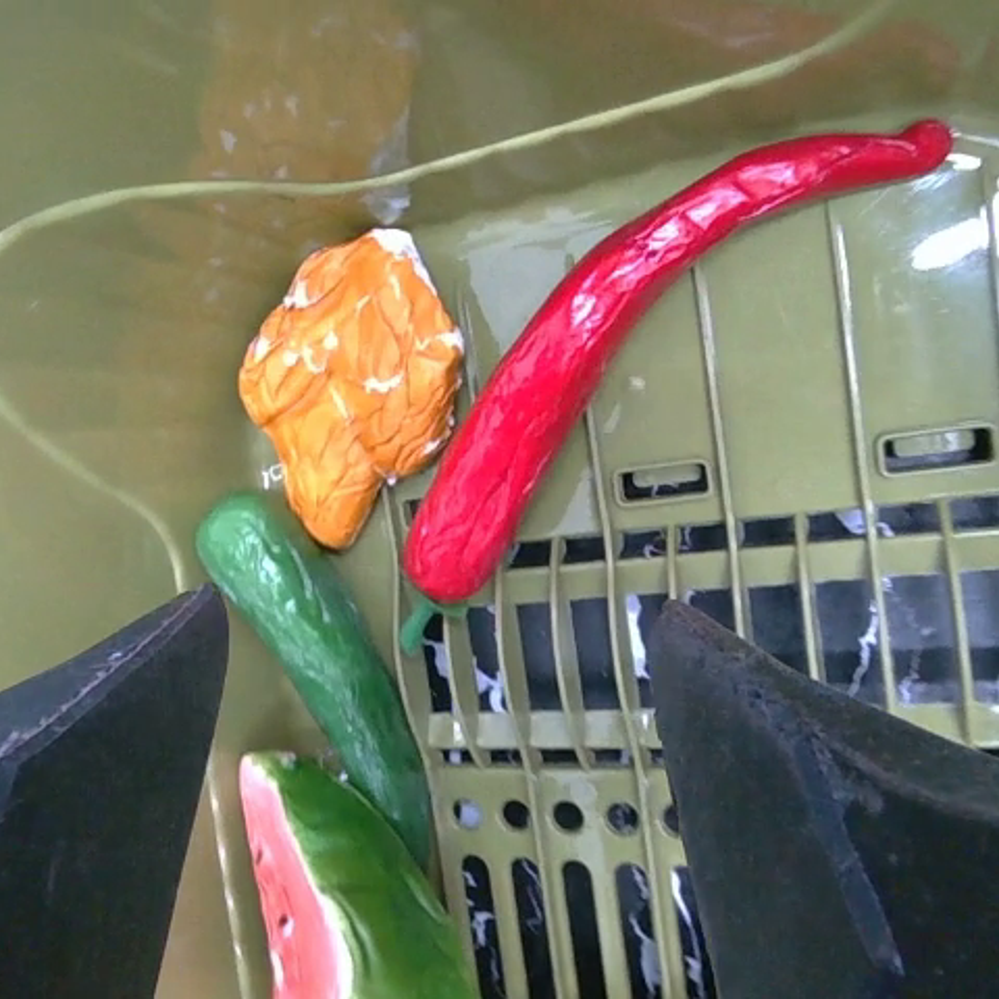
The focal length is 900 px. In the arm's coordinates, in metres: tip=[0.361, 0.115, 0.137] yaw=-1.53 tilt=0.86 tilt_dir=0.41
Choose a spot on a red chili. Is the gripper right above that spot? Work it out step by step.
Red chili: pixel (544, 379)
Going straight down, the gripper lands at: (589, 547)
Gap right in the picture ≈ -0.002 m
Gap up in the picture ≈ 0.043 m
Picture right, in the arm's axes = (cos(yaw), sin(yaw)) = (cos(-1.53), sin(-1.53)) = (0.041, -0.999)
Picture up, in the arm's axes = (-sin(yaw), cos(yaw)) = (0.999, 0.041)
Move = gap right * picture right + gap up * picture up = -0.002 * (0.041, -0.999) + 0.043 * (0.999, 0.041) = (0.043, 0.004) m
Target = tip + move = (0.361, 0.115) + (0.043, 0.004) = (0.404, 0.119) m
Distance to move = sqrt(0.043^2 + 0.004^2) = 0.043 m
Lined up (within 0.02 m)? 0.043 >= 0.02, so no
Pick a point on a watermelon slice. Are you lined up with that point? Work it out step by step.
Watermelon slice: pixel (361, 935)
Going straight down, the gripper lands at: (589, 547)
Gap right in the picture ≈ -0.039 m
Gap up in the picture ≈ -0.089 m
Picture right, in the arm's axes = (cos(yaw), sin(yaw)) = (cos(-1.53), sin(-1.53)) = (0.041, -0.999)
Picture up, in the arm's axes = (-sin(yaw), cos(yaw)) = (0.999, 0.041)
Move = gap right * picture right + gap up * picture up = -0.039 * (0.041, -0.999) + (-0.089) * (0.999, 0.041) = (-0.091, 0.035) m
Target = tip + move = (0.361, 0.115) + (-0.091, 0.035) = (0.270, 0.150) m
Distance to move = sqrt((-0.091)^2 + 0.035^2) = 0.097 m
Lined up (within 0.02 m)? 0.097 >= 0.02, so no
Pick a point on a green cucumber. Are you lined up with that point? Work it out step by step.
Green cucumber: pixel (282, 583)
Going straight down, the gripper lands at: (589, 547)
Gap right in the picture ≈ -0.077 m
Gap up in the picture ≈ -0.011 m
Picture right, in the arm's axes = (cos(yaw), sin(yaw)) = (cos(-1.53), sin(-1.53)) = (0.041, -0.999)
Picture up, in the arm's axes = (-sin(yaw), cos(yaw)) = (0.999, 0.041)
Move = gap right * picture right + gap up * picture up = -0.077 * (0.041, -0.999) + (-0.011) * (0.999, 0.041) = (-0.014, 0.076) m
Target = tip + move = (0.361, 0.115) + (-0.014, 0.076) = (0.347, 0.191) m
Distance to move = sqrt((-0.014)^2 + 0.076^2) = 0.077 m
Lined up (within 0.02 m)? 0.077 >= 0.02, so no
